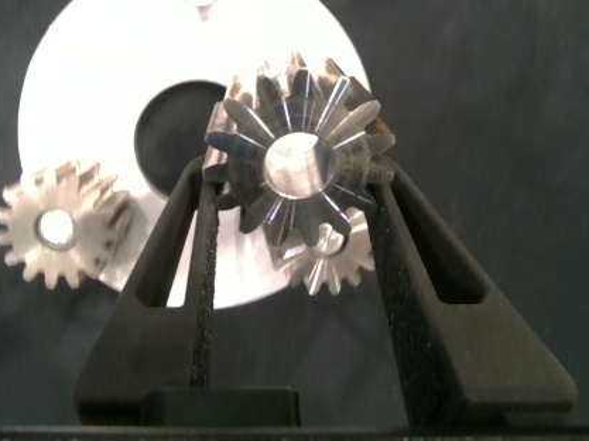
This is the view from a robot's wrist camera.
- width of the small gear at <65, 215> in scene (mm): 44
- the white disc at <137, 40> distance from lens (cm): 16.8
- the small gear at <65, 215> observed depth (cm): 15.4
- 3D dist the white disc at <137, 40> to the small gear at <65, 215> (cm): 6.8
